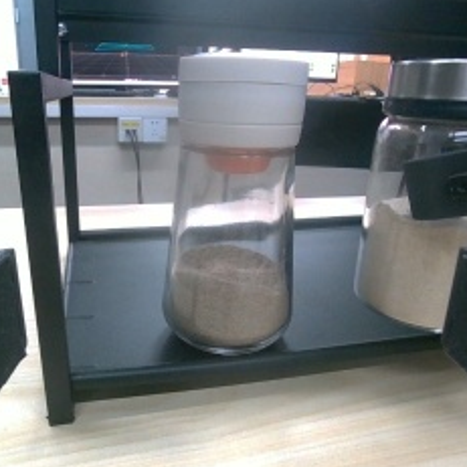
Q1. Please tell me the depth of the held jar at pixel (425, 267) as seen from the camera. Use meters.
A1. The camera is 0.23 m from the held jar at pixel (425, 267).

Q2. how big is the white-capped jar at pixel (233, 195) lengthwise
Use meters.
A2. I'd say 0.16 m.

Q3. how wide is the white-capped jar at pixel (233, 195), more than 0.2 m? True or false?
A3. false

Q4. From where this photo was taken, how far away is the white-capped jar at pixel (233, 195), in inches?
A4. The white-capped jar at pixel (233, 195) sits about 9 in away.

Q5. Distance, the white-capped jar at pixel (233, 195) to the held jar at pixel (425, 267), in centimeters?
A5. 11 cm or so.

